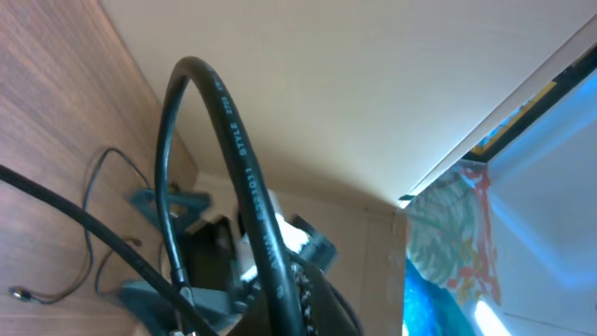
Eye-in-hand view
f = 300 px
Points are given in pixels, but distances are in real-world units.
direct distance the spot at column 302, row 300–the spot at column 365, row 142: 28 inches
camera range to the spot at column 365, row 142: 30 inches
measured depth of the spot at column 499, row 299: 92 inches
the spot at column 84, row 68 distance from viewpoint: 21 inches
